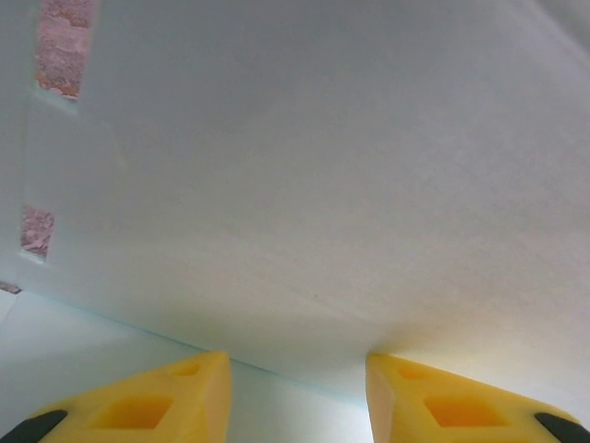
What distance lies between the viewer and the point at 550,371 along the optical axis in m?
0.086

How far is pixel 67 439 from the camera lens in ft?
0.184

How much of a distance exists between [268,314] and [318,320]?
10 mm

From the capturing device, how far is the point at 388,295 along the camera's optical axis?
2.79 inches

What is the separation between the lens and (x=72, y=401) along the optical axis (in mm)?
67

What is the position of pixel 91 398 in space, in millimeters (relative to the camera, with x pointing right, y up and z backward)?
(-35, -30, -67)

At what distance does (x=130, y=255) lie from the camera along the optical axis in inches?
2.89

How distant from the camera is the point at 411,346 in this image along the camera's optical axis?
83 mm

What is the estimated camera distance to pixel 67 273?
0.265ft

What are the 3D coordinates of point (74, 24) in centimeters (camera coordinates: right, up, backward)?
(-7.4, 6.6, -13.1)

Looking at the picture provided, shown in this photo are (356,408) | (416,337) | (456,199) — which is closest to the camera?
(456,199)

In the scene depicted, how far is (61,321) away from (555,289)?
0.326 ft

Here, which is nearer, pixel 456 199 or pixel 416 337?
pixel 456 199

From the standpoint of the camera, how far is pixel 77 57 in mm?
126

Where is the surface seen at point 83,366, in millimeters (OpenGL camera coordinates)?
(-46, -32, -85)

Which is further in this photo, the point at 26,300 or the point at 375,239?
the point at 26,300

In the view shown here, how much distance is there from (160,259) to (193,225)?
0.043ft

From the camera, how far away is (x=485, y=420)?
6.6 centimetres

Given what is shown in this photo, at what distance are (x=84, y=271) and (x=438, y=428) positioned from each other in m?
0.071

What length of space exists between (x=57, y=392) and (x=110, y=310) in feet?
0.062

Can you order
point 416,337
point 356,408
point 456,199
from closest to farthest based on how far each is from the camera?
point 456,199
point 416,337
point 356,408

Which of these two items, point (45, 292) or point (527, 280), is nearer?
point (527, 280)

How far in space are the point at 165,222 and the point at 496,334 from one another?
0.067 metres
